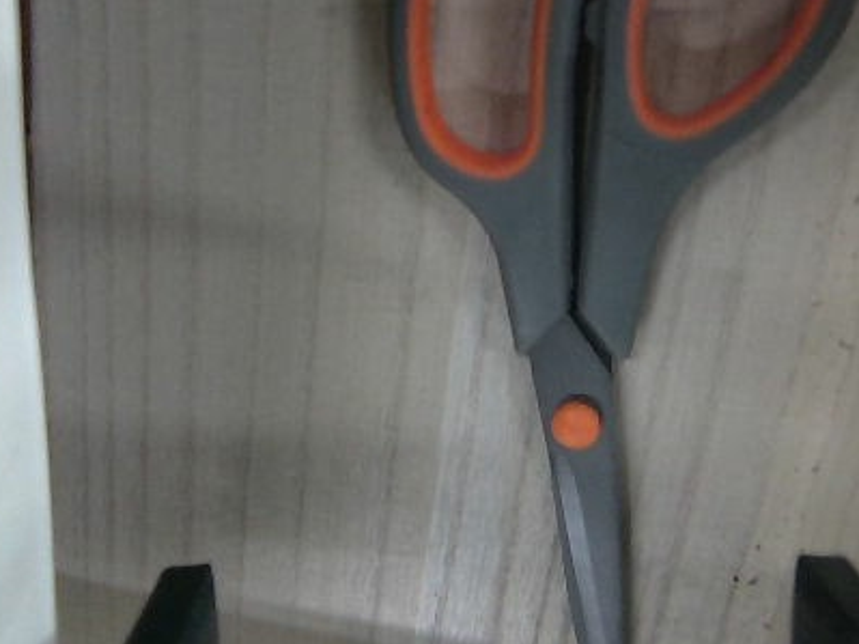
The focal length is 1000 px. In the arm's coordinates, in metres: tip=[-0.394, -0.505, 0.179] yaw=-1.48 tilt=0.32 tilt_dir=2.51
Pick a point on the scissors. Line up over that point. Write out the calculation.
Scissors: at (565, 298)
Spot straight below the gripper: (536, 419)
Gap right in the picture ≈ 0.006 m
Gap up in the picture ≈ 0.029 m
Picture right, in the arm's axes = (cos(yaw), sin(yaw)) = (cos(-1.48), sin(-1.48)) = (0.091, -0.996)
Picture up, in the arm's axes = (-sin(yaw), cos(yaw)) = (0.996, 0.091)
Move = gap right × picture right + gap up × picture up = 0.006 × (0.091, -0.996) + 0.029 × (0.996, 0.091) = (0.029, -0.003) m
New position = tip + move = (-0.394, -0.505) + (0.029, -0.003) = (-0.365, -0.508) m
Distance to move = √(0.029² + (-0.003)²) = 0.029 m
Lined up before the move (within 0.02 m)? 0.029 ≥ 0.02, so no
